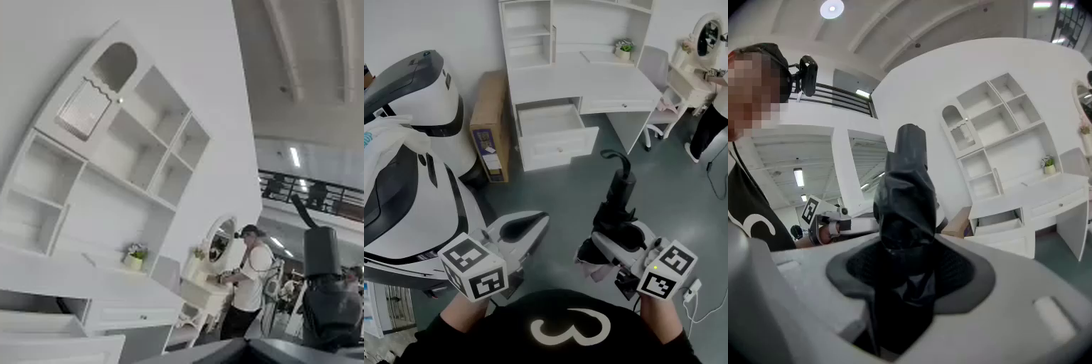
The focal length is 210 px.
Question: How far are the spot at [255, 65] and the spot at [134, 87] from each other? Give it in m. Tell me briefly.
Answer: 5.26 meters or so.

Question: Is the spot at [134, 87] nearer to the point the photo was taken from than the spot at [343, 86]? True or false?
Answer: true

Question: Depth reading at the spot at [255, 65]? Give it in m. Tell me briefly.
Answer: 5.27 meters or so.

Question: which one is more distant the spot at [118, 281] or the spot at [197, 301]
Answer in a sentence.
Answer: The spot at [197, 301] lies farther out.

